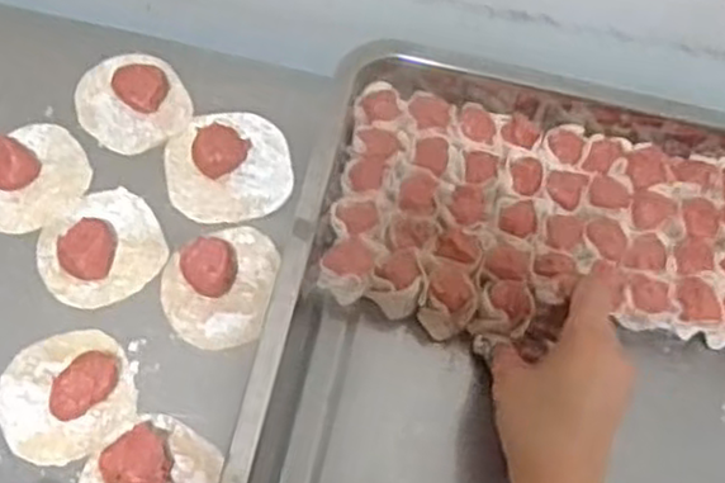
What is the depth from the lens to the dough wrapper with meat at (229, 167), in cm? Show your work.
Edges: (164, 167), (293, 168)
Real size across the line of sight ≈ 8.5 cm
Size in pixels = √((293 - 164)² + (168 - 167)²) = 129 px
Focal length ≈ 890 px
Depth = focal length · real size / size in pixels = 890 · 8.5 / 129 = 58.6 cm
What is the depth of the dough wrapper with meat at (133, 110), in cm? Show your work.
Edges: (74, 104), (193, 104)
Real size across the line of sight ≈ 8.0 cm
Size in pixels = 193 - 74 = 119 px
Depth = focal length · real size / size in pixels = 890 · 8.0 / 119 = 59.8 cm
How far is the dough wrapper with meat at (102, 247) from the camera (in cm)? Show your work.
Edges: (43, 282), (156, 217)
Real size across the line of sight ≈ 8.1 cm
Size in pixels = √((156 - 43)² + (282 - 217)²) = 130 px
Depth = focal length · real size / size in pixels = 890 · 8.1 / 130 = 55.5 cm
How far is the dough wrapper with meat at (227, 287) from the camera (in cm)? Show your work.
Edges: (221, 229), (221, 350)
Real size across the line of sight ≈ 7.4 cm
Size in pixels = 350 - 229 = 121 px
Depth = focal length · real size / size in pixels = 890 · 7.4 / 121 = 54.4 cm
